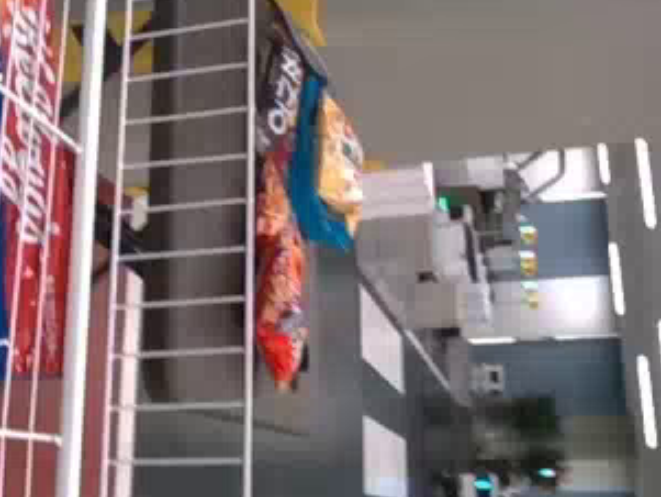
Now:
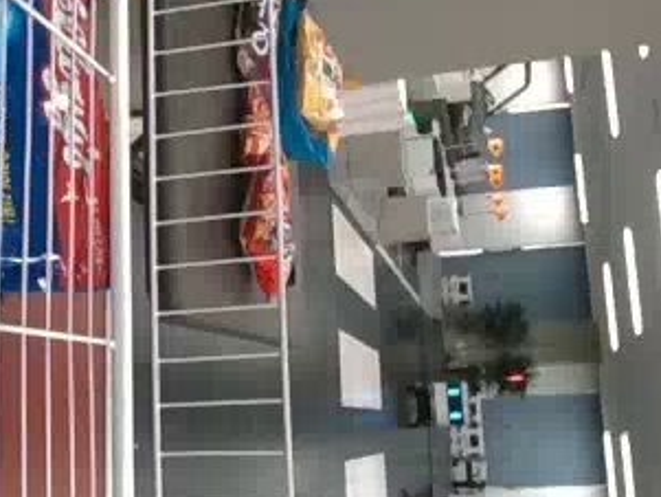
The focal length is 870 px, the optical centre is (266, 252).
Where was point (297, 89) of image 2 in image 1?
[314, 168]
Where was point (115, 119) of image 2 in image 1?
[78, 192]
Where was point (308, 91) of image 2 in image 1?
[326, 171]
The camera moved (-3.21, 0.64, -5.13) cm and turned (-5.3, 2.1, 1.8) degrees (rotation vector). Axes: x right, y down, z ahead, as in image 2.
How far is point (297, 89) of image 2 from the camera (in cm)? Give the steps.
In image 1: (314, 168)
Lens distortion: small
Corrected for the turn = (314, 168) rotated by (5.3, -2.1, -1.8) degrees = (279, 85)
Shift in x = 279 - 297 = -18 px
Pixels from centre = 279 - 266 = 13 px
Depth = (focal length * move right - pixels from centre * move ahead) / shift = (870 * (-3.21) - 13 * (-5.13)) / (-18) = (-2792.7 - (-66.69)) / (-18) = -2726.01 / (-18) = 151.4 cm
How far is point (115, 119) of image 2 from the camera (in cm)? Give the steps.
In image 1: (78, 192)
Lens distortion: small
Corrected for the turn = (78, 192) rotated by (5.3, -2.1, -1.8) degrees = (39, 116)
Shift in x = 39 - 115 = -76 px
Pixels from centre = 39 - 266 = -227 px
Depth = (focal length * move right - pixels from centre * move ahead) / shift = (870 * (-3.21) - (-227) * (-5.13)) / (-76) = (-2792.7 - 1164.51) / (-76) = -3957.21 / (-76) = 52.1 cm
